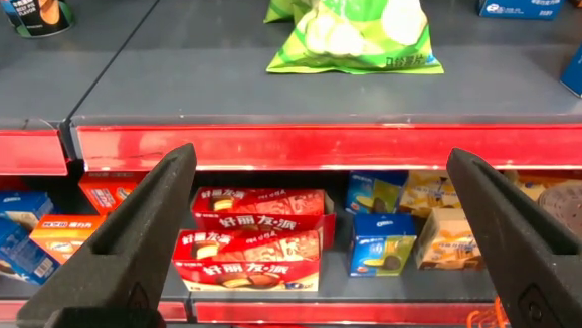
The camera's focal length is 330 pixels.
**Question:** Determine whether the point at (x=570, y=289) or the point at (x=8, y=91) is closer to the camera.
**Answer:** The point at (x=570, y=289)

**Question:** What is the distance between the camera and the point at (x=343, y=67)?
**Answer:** 33.4 centimetres

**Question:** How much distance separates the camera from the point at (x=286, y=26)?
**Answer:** 41.1 centimetres

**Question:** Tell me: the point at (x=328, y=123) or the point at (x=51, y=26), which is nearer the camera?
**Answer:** The point at (x=328, y=123)

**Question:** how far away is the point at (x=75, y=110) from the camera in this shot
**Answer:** 30.0 centimetres

